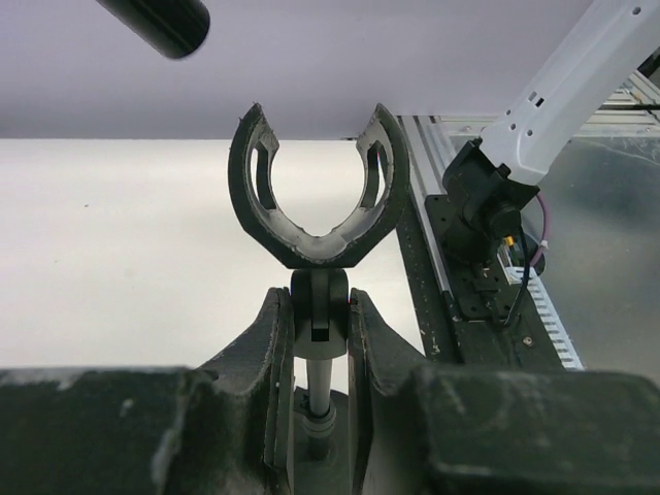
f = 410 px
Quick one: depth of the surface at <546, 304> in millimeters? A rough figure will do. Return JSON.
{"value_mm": 476}

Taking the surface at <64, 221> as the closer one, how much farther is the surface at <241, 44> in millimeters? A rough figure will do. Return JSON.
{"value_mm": 89}

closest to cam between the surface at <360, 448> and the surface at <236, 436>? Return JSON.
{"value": "surface at <236, 436>"}

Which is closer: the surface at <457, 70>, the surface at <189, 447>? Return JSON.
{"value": "surface at <189, 447>"}

